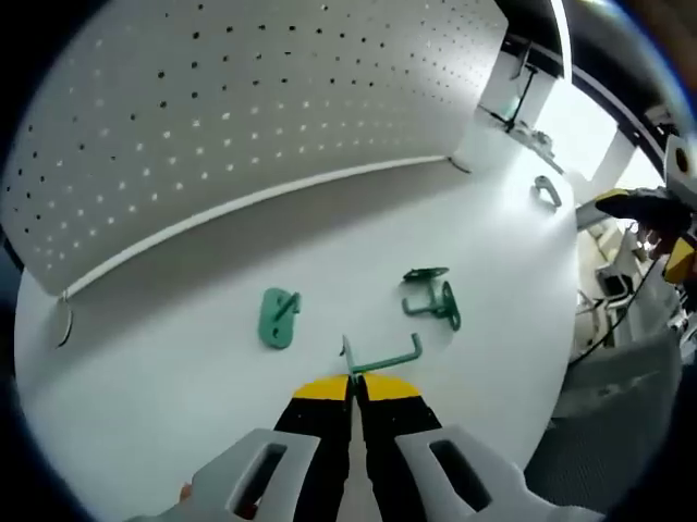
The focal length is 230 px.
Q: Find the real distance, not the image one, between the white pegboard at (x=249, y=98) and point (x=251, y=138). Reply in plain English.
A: The actual distance between the white pegboard at (x=249, y=98) and point (x=251, y=138) is close to 40mm.
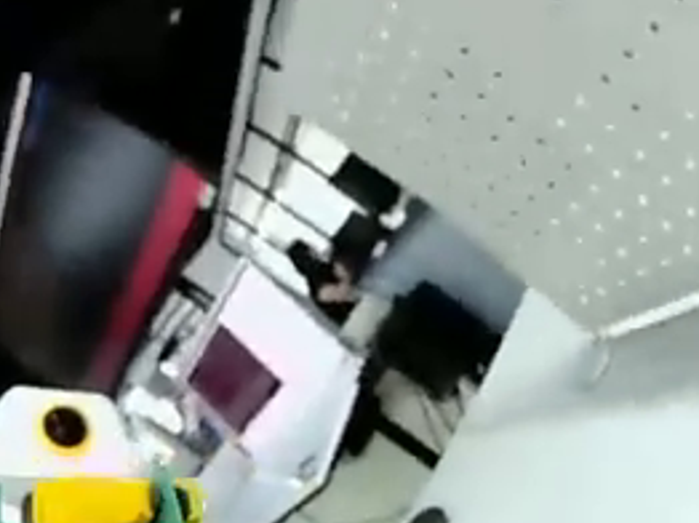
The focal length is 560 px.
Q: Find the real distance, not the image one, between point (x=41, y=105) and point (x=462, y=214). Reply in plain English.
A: The actual distance between point (x=41, y=105) and point (x=462, y=214) is close to 609mm.
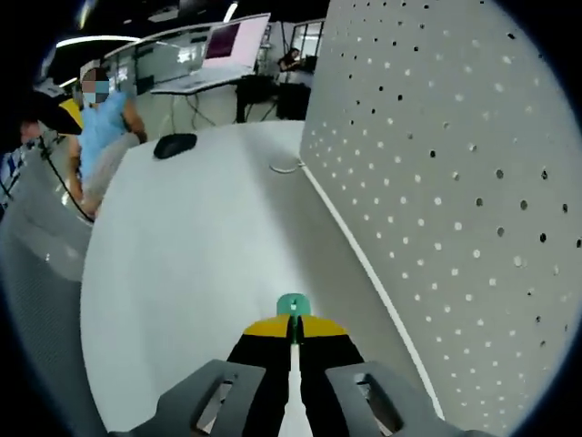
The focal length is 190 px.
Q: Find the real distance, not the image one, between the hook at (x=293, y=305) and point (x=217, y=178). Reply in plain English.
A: The actual distance between the hook at (x=293, y=305) and point (x=217, y=178) is close to 242mm.
